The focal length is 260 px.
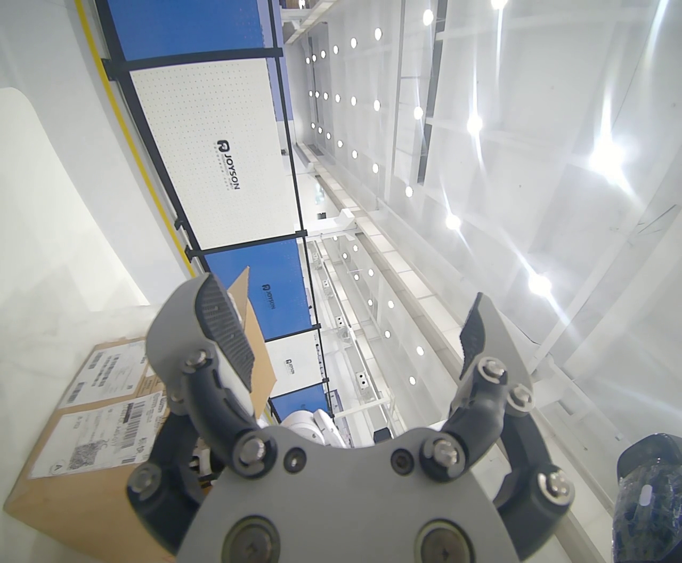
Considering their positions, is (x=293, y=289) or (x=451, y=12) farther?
(x=451, y=12)

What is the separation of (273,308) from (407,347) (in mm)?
4826

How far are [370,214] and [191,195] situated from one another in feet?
23.014

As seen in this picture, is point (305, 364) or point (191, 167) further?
point (305, 364)

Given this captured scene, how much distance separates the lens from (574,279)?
12.446 ft

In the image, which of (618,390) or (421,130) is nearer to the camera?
(618,390)

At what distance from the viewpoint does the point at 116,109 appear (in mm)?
1596

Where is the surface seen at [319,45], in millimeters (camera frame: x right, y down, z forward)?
(-959, -7844, 8057)

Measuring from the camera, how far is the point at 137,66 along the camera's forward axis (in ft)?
5.153

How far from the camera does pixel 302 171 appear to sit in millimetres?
9234

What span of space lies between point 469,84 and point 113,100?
5.513 meters

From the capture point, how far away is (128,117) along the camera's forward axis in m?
1.722

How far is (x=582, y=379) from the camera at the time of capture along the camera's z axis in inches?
148.94

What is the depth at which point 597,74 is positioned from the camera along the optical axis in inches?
109.98

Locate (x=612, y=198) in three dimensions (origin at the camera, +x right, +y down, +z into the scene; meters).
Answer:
(3.519, -1.108, 3.110)

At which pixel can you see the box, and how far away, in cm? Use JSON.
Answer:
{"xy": [91, 453], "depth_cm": 22.1}

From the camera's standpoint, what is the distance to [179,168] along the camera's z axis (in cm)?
202.3

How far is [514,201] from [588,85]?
1.886 metres
